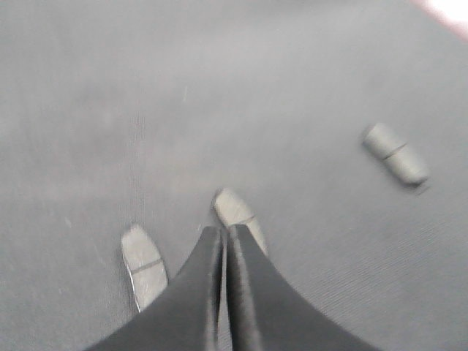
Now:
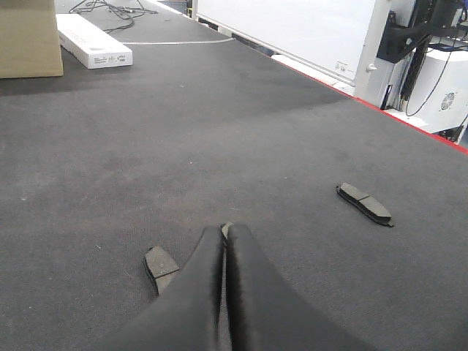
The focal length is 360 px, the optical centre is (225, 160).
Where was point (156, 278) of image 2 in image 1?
[133, 272]
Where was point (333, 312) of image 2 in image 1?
[340, 314]
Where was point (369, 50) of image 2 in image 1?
out of view
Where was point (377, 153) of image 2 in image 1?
[423, 74]
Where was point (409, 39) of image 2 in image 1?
out of view
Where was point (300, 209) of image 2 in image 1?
[316, 165]
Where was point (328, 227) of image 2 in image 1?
[347, 192]
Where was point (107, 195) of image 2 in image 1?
[80, 145]
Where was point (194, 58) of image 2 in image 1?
out of view
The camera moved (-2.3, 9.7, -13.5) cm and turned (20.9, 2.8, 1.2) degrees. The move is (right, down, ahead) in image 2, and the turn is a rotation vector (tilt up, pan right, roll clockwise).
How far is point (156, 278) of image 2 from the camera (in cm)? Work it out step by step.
Match in image 1: (133, 272)
Lens distortion: small
Corrected for the turn = (133, 272) rotated by (-20.9, -2.8, -1.2) degrees = (96, 449)
Parallax in y = 449 - 278 = 171 px
Pixels from centre = 449 - 160 = 289 px
Depth = (focal length * move down - pixels from centre * move ahead) / parallax = (360 * 9.7 - 289 * (-13.5)) / 171 = (3492 - (-3901.5)) / 171 = 7393.5 / 171 = 43.2 cm
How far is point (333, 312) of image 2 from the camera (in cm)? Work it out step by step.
Match in image 1: (340, 314)
Lens distortion: small
Corrected for the turn = (340, 314) rotated by (-20.9, -2.8, -1.2) degrees = (355, 500)
Parallax in y = 500 - 312 = 188 px
Pixels from centre = 500 - 160 = 340 px
Depth = (focal length * move down - pixels from centre * move ahead) / parallax = (360 * 9.7 - 340 * (-13.5)) / 188 = (3492 - (-4590)) / 188 = 8082 / 188 = 43.0 cm
